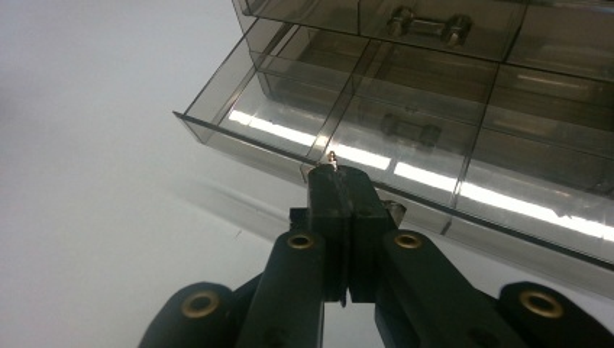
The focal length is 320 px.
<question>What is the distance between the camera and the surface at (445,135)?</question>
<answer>21 cm</answer>
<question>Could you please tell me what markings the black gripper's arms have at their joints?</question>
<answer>Round, brass-coloured rings</answer>
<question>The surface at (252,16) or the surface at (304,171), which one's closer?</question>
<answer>the surface at (304,171)</answer>
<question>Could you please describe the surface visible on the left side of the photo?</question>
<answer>It is a plain, pale, smooth-looking surface.</answer>
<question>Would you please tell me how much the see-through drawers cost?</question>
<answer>Sorry, the photo can't tell me that.</answer>
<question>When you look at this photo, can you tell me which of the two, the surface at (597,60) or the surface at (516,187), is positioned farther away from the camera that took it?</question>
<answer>the surface at (516,187)</answer>
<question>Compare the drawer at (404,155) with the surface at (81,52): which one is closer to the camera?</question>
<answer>the drawer at (404,155)</answer>
